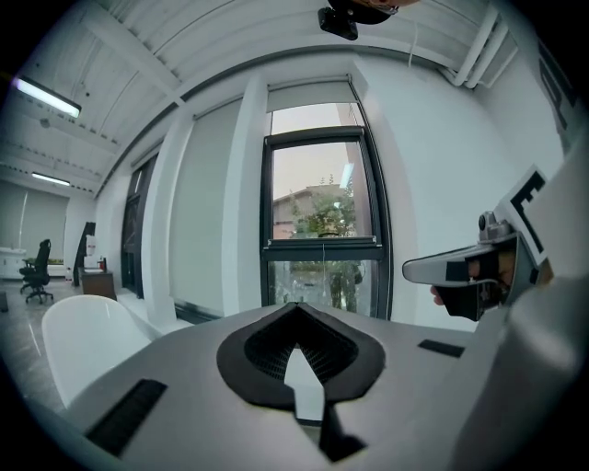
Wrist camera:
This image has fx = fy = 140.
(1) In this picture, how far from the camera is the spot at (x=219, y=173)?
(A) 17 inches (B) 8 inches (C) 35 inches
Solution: (C) 35 inches
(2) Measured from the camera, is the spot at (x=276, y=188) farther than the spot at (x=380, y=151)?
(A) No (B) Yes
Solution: (B) Yes
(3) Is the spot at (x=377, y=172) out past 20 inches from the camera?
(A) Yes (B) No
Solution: (A) Yes
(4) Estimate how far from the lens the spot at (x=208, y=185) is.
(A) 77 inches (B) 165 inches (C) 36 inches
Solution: (C) 36 inches
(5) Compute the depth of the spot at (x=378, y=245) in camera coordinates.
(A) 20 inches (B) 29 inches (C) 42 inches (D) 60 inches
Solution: (B) 29 inches
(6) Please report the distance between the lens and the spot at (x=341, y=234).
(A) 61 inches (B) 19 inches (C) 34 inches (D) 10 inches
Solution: (C) 34 inches
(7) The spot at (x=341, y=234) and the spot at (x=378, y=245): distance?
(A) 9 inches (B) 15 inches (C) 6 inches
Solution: (A) 9 inches
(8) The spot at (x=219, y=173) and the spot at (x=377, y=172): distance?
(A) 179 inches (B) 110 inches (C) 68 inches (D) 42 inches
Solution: (D) 42 inches
